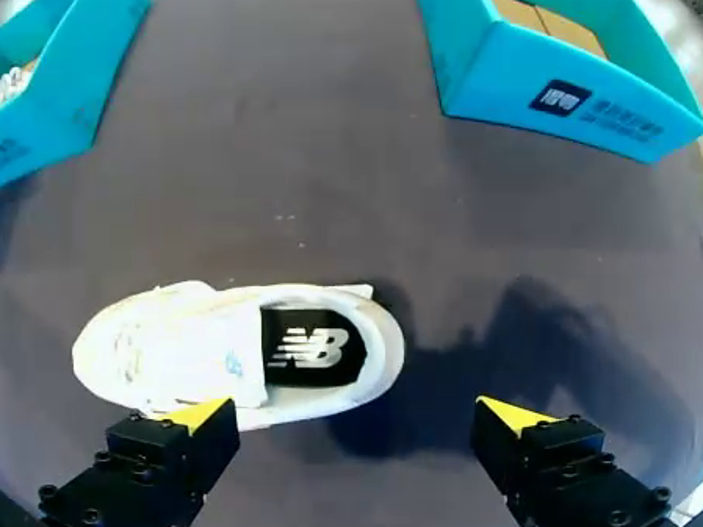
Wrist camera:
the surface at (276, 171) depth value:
297 millimeters
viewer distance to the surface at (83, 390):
250 millimeters
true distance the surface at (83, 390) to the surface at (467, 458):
409 millimeters
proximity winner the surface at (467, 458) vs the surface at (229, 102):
The surface at (467, 458)
